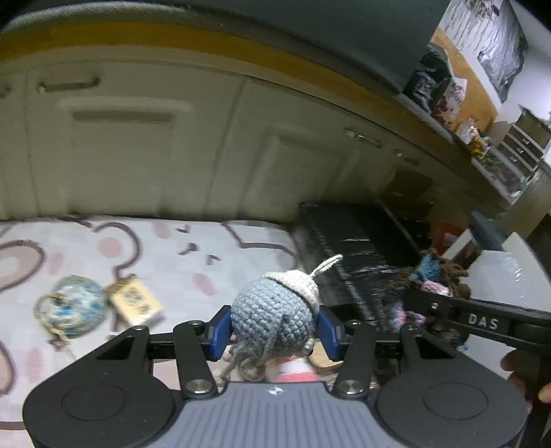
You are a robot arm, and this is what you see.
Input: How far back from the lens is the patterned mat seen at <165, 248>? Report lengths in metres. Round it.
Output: 0.42
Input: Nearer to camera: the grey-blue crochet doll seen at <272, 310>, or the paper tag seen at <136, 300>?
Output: grey-blue crochet doll
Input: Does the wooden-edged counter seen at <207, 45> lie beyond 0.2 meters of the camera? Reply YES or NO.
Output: YES
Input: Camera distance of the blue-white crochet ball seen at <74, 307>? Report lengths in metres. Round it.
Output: 0.25
